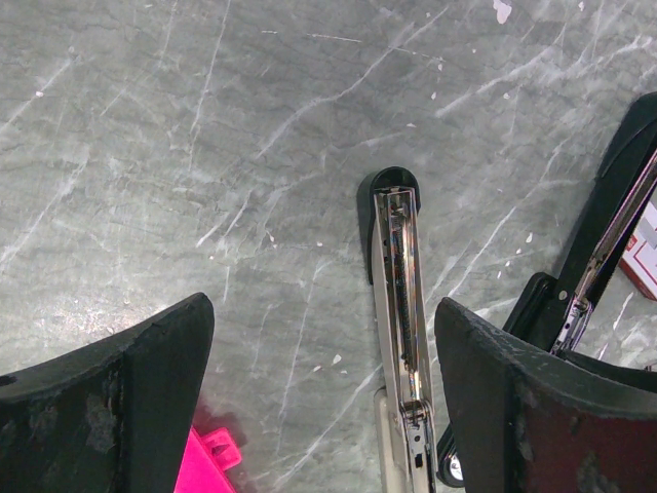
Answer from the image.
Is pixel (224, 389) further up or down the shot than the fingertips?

down

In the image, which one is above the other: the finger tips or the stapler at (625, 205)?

the stapler at (625, 205)

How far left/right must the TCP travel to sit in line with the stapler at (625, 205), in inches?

6.9in right

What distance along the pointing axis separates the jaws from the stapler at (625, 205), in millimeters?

107mm

